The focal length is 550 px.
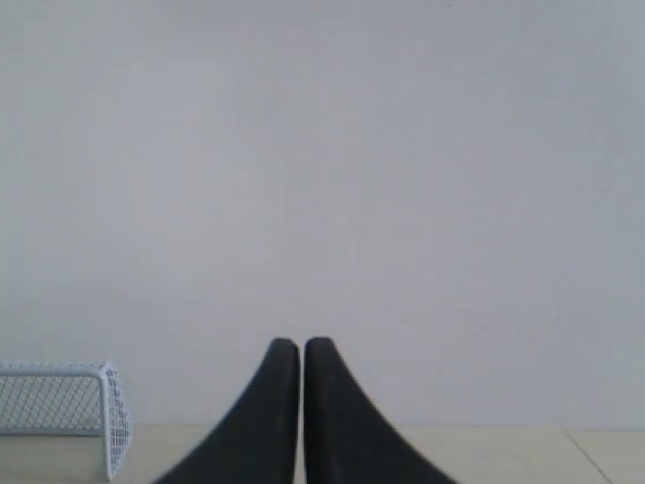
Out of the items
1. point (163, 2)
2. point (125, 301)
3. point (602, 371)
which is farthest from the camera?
point (602, 371)

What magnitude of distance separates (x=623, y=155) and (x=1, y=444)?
77.2 centimetres

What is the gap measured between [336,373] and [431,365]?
60.6cm

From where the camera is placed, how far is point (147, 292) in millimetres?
639

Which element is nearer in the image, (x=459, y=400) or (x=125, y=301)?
(x=125, y=301)

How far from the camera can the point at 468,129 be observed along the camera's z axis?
0.61 meters

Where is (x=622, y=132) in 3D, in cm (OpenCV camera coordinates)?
(32.8, -12.1, 61.5)

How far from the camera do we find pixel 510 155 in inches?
24.30

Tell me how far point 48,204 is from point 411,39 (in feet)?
1.44

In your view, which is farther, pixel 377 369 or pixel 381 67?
pixel 377 369

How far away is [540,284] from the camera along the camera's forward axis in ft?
2.15

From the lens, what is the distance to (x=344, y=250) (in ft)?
2.09

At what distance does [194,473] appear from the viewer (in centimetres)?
6.8

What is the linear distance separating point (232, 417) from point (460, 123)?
57.0 cm

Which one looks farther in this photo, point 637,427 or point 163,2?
point 637,427

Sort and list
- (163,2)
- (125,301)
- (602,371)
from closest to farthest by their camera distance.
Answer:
(163,2) < (125,301) < (602,371)

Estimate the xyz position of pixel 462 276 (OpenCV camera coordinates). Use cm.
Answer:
(16.3, 4.0, 64.9)

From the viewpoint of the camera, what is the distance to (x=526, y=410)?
69.7cm

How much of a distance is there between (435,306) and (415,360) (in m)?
0.07

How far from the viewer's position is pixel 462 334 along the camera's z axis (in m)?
0.67

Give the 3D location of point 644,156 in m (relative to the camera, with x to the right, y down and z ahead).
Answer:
(0.356, -0.095, 0.623)

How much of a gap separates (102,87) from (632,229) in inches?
24.08

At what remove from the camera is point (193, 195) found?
613 millimetres
